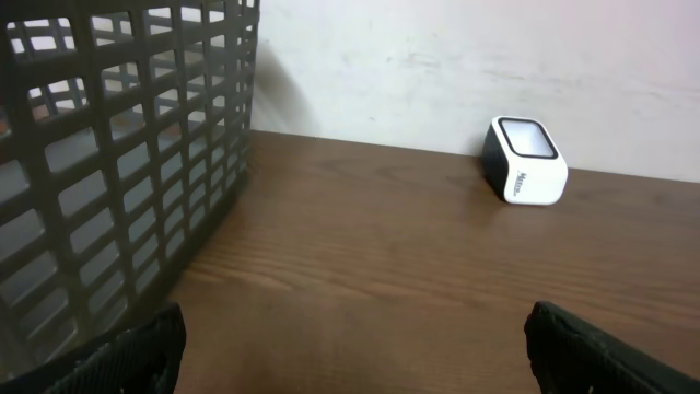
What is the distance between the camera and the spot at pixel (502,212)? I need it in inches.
Around 18.4in.
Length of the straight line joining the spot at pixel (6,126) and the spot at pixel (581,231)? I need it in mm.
Around 543mm.
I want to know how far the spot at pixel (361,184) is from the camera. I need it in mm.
Around 483mm.
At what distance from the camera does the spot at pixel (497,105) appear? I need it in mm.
Around 557mm.
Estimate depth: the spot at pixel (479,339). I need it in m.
Around 0.296m.
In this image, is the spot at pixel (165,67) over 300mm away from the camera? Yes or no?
No.
